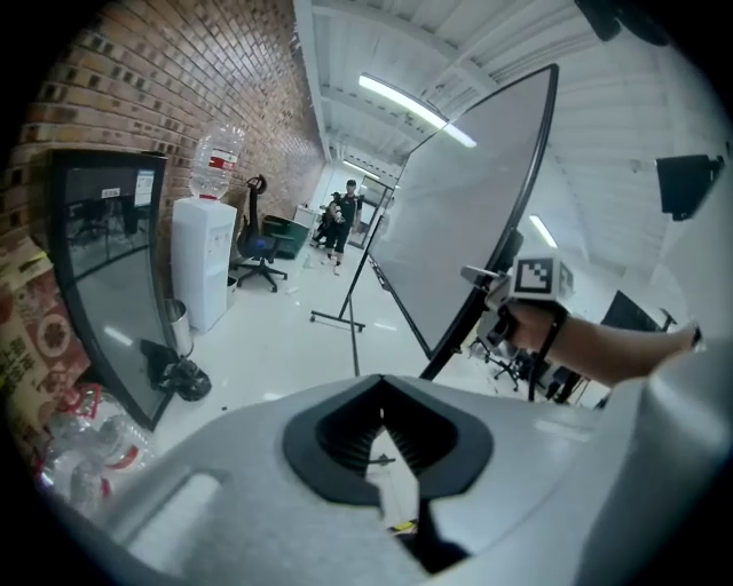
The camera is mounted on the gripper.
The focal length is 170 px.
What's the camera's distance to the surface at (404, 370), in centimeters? about 141.0 cm
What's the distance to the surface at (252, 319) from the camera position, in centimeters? about 116.6 cm
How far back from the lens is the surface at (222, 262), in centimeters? about 87.9 cm
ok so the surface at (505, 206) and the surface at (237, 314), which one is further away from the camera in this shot the surface at (237, 314)
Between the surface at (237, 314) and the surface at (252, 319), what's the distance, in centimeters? about 12.8 cm
